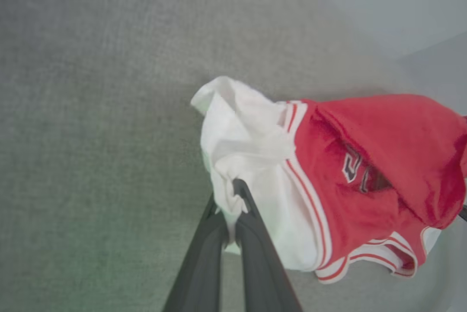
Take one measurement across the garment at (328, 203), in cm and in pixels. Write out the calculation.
True size: about 16.1 cm
Opposite edges: (322, 282), (338, 100)
Apparent size = sqrt((338 - 322)^2 + (282 - 100)^2) = 183 px
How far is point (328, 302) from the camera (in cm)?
20.1
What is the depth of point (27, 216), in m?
0.093
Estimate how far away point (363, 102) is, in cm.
19.7
